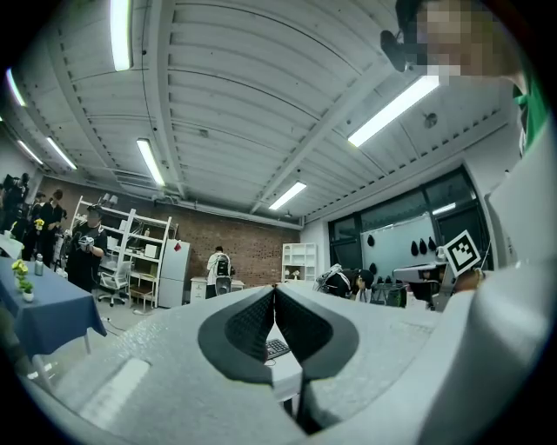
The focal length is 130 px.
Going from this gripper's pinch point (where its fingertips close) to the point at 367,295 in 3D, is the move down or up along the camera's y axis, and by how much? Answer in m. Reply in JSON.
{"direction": "down", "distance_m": 1.215}

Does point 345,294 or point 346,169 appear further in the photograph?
point 346,169

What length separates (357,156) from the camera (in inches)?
73.22

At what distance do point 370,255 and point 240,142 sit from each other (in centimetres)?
351.3

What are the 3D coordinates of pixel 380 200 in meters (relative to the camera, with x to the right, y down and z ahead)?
(2.440, -0.432, 2.498)

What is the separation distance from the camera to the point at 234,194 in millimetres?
3293

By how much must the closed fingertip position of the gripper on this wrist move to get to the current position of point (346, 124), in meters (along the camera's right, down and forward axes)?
(0.950, -1.297, 1.261)

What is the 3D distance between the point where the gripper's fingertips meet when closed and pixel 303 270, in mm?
4071

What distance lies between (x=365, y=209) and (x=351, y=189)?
73.7 cm

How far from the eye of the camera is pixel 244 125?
1.536 m

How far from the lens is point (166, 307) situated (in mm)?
2005

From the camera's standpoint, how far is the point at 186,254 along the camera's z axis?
2.536 meters

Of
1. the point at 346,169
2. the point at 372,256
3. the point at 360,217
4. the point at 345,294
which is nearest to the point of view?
the point at 345,294

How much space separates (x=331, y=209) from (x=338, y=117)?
8.580ft

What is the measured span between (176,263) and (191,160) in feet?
7.113

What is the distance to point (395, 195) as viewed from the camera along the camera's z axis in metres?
2.256

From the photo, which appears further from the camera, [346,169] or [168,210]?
[168,210]

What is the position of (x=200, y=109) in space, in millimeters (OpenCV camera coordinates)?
(-934, -1403, 1258)

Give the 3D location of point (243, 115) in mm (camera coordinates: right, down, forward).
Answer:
(-385, -1324, 1387)

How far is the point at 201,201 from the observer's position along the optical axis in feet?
12.051

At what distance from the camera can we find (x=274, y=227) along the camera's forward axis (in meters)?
4.386

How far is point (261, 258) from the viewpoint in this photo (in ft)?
12.741

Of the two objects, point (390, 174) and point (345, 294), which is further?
point (390, 174)

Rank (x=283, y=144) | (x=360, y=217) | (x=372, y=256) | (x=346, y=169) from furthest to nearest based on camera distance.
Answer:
1. (x=360, y=217)
2. (x=372, y=256)
3. (x=346, y=169)
4. (x=283, y=144)

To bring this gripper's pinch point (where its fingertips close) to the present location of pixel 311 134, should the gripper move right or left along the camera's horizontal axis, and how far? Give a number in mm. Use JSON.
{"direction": "right", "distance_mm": 483}

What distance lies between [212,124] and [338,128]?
1722 millimetres

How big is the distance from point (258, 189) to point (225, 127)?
1.613 meters
